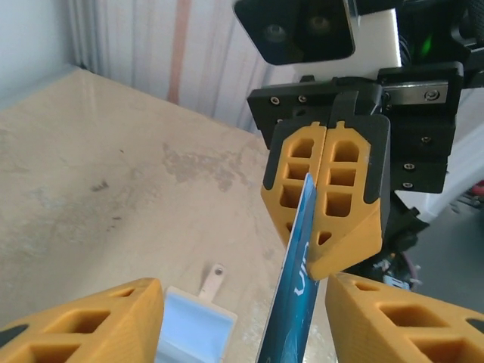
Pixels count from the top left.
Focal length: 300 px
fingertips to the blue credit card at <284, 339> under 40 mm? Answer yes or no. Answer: Yes.
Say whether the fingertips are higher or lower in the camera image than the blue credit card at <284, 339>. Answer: Higher.
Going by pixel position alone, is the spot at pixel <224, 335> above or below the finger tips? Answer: Below.
